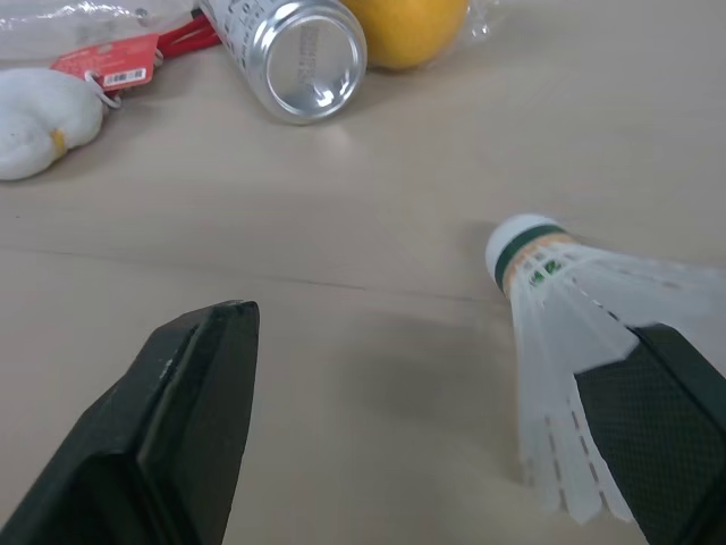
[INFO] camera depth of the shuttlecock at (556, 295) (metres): 0.11
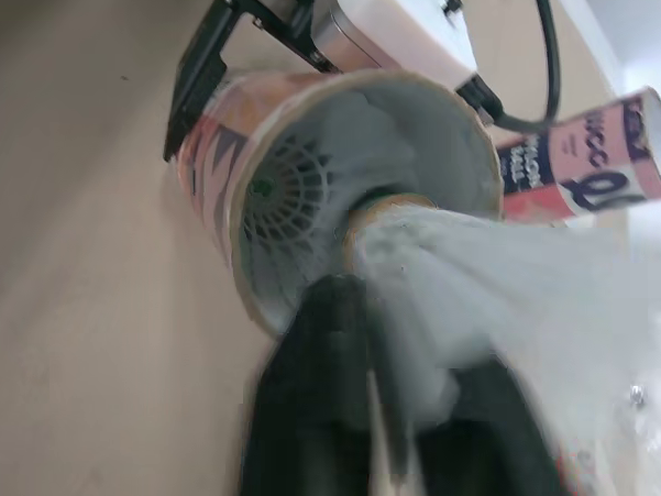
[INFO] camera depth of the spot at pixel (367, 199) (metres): 0.13
